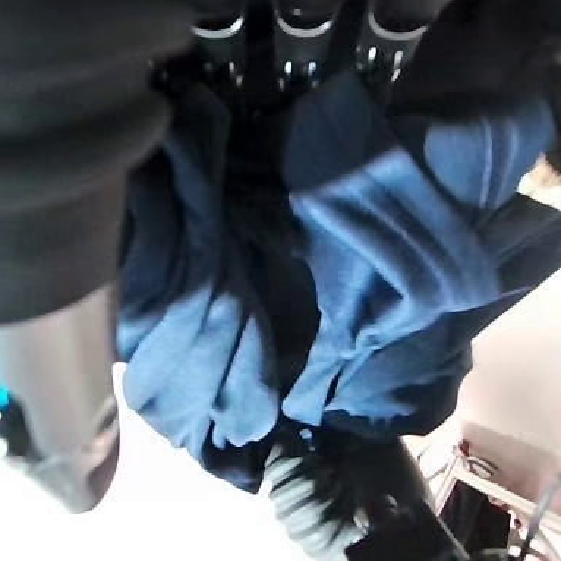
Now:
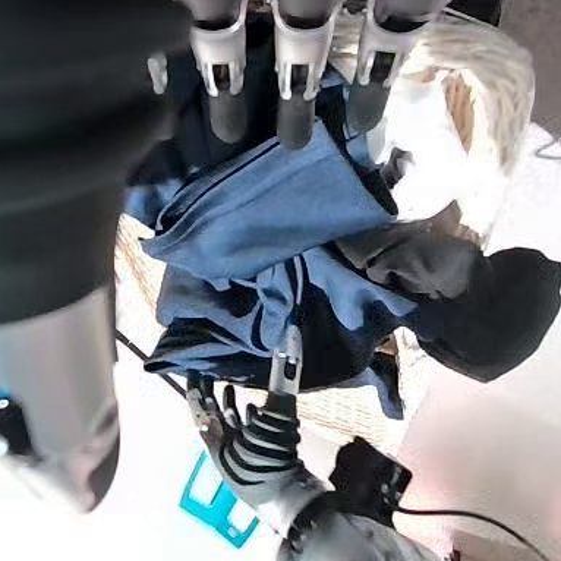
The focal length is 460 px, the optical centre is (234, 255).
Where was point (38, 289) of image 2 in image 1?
on the gripper
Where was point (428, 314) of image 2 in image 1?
out of view
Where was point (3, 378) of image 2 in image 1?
on the gripper
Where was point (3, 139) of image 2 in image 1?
on the gripper
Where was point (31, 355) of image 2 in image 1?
on the gripper
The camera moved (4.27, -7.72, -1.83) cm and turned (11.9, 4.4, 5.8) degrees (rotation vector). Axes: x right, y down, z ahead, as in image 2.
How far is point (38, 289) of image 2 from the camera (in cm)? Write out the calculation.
Same point in image 1: it moves with the camera, so can't triangulate
Depth: about 6.8 cm
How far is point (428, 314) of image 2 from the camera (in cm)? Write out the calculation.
Same point in image 1: out of view, so can't triangulate
Depth: about 29.9 cm
